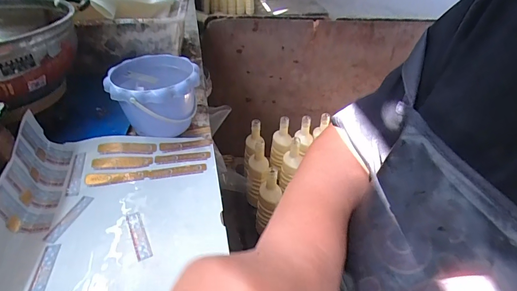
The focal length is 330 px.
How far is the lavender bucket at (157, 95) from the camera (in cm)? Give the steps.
Opposite edges: (103, 84), (199, 84)
True size ~ 17.8 cm
Size in the image = 199 - 103 = 96 px
Depth = focal length * true size / size in the image = 330 * 17.8 / 96 = 61.2 cm
